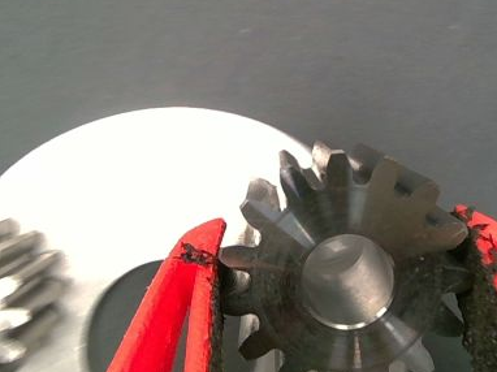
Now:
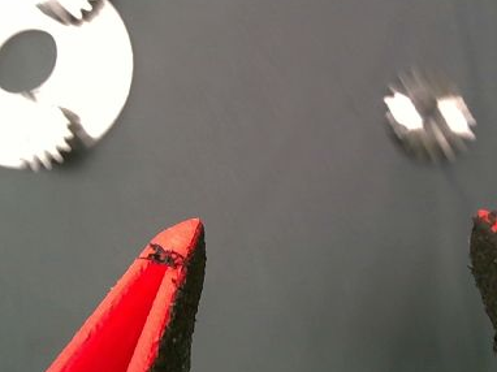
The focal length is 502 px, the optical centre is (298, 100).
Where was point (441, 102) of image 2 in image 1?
out of view
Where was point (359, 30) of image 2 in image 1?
out of view
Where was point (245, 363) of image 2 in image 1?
out of view
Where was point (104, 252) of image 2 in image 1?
out of view
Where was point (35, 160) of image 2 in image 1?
out of view
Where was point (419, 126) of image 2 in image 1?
out of view
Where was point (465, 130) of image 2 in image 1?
out of view
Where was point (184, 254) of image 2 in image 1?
on the gripper
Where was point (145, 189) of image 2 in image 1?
out of view
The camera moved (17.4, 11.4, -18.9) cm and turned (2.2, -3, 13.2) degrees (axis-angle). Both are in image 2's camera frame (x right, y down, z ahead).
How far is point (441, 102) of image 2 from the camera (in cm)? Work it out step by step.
In image 1: out of view, so can't triangulate
Depth by eye: about 35.0 cm
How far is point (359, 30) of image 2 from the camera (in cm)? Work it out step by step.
In image 1: out of view, so can't triangulate
Depth by eye: about 35.8 cm
